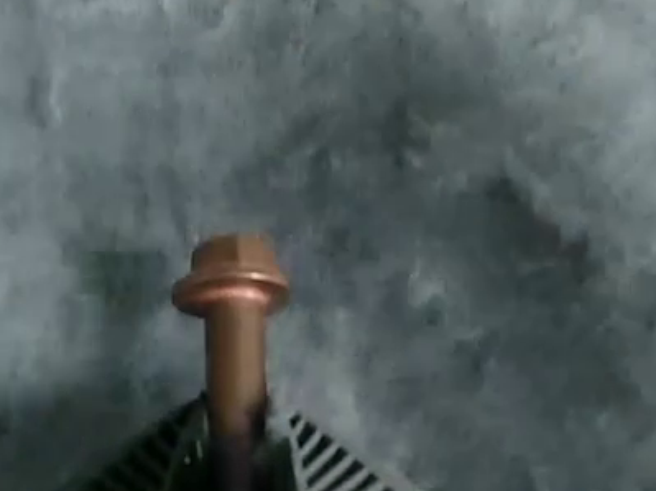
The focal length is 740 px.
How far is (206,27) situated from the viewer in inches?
6.91

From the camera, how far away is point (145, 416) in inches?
5.63

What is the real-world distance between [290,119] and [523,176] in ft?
0.178

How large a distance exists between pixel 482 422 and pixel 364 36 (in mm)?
93

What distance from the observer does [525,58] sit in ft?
0.609

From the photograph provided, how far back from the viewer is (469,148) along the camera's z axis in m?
0.174

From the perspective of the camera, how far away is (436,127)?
17.5 cm

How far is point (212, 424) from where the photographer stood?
0.392ft

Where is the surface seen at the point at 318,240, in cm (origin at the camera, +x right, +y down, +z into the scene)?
(-0.2, -0.1, 16.1)

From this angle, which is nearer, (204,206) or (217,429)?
(217,429)

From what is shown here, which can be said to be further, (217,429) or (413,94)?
(413,94)

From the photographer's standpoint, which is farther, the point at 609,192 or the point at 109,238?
the point at 609,192

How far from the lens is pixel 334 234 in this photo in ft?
0.532

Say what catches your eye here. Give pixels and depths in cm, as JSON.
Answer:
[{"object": "copper-coloured flanged bolt", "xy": [232, 342], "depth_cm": 11.5}]

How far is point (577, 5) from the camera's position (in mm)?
194

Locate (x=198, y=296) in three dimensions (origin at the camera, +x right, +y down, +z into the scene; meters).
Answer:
(-0.020, 0.008, 0.115)

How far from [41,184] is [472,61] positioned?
103 millimetres

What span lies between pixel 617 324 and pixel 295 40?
0.315ft
